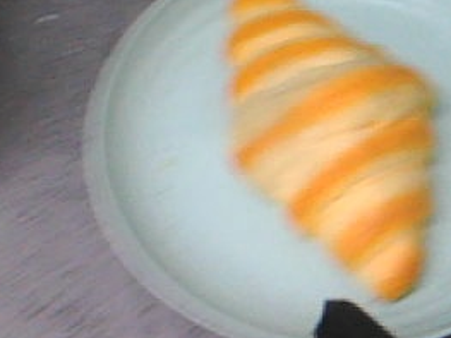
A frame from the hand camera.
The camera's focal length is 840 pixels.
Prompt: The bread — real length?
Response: 11.7 cm

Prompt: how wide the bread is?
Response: 7.3 cm

